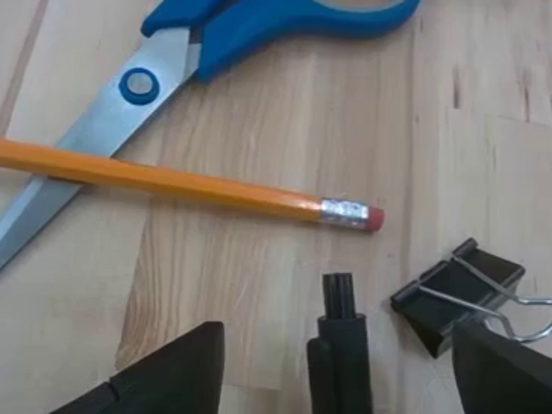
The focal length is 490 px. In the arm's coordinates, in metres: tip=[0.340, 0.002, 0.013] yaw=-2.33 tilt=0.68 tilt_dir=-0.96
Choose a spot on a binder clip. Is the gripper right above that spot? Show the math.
Binder clip: pixel (472, 301)
Going straight down, the gripper lands at: (340, 337)
Gap right in the picture ≈ 0.041 m
Gap up in the picture ≈ 0.013 m
Picture right, in the arm's axes = (cos(yaw), sin(yaw)) = (cos(-2.33), sin(-2.33)) = (-0.688, -0.725)
Picture up, in the arm's axes = (-sin(yaw), cos(yaw)) = (0.725, -0.688)
Move = gap right · picture right + gap up · picture up = 0.041 · (-0.688, -0.725) + 0.013 · (0.725, -0.688) = (-0.019, -0.039) m
Goal = tip + move = (0.340, 0.002) + (-0.019, -0.039) = (0.321, -0.037) m
Length of the move = √((-0.019)² + (-0.039)²) = 0.043 m
Lined up (within 0.02 m)? 0.043 ≥ 0.02, so no
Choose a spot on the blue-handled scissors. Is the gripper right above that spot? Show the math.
Blue-handled scissors: pixel (260, 15)
Going straight down, the gripper lands at: (340, 337)
Gap right in the picture ≈ -0.019 m
Gap up in the picture ≈ 0.102 m
Picture right, in the arm's axes = (cos(yaw), sin(yaw)) = (cos(-2.33), sin(-2.33)) = (-0.688, -0.725)
Picture up, in the arm's axes = (-sin(yaw), cos(yaw)) = (0.725, -0.688)
Move = gap right · picture right + gap up · picture up = -0.019 · (-0.688, -0.725) + 0.102 · (0.725, -0.688) = (0.087, -0.056) m
Goal = tip + move = (0.340, 0.002) + (0.087, -0.056) = (0.427, -0.054) m
Length of the move = √(0.087² + (-0.056)²) = 0.103 m
Lined up (within 0.02 m)? 0.103 ≥ 0.02, so no
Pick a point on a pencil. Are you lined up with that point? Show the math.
Pencil: pixel (94, 164)
Going straight down, the gripper lands at: (340, 337)
Gap right in the picture ≈ -0.062 m
Gap up in the picture ≈ 0.047 m
Picture right, in the arm's axes = (cos(yaw), sin(yaw)) = (cos(-2.33), sin(-2.33)) = (-0.688, -0.725)
Picture up, in the arm's axes = (-sin(yaw), cos(yaw)) = (0.725, -0.688)
Move = gap right · picture right + gap up · picture up = -0.062 · (-0.688, -0.725) + 0.047 · (0.725, -0.688) = (0.077, 0.013) m
Goal = tip + move = (0.340, 0.002) + (0.077, 0.013) = (0.417, 0.015) m
Length of the move = √(0.077² + 0.013²) = 0.078 m
Lined up (within 0.02 m)? 0.078 ≥ 0.02, so no
